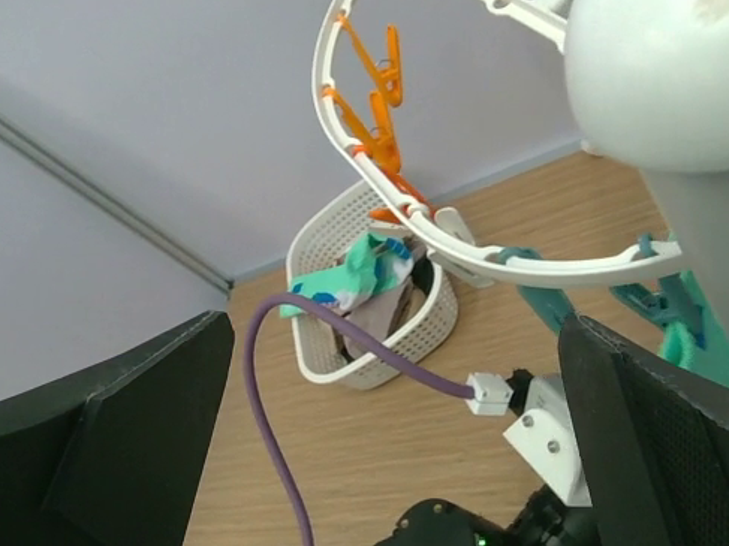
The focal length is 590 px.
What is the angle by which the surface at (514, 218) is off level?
0°.

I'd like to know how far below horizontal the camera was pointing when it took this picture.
35°.

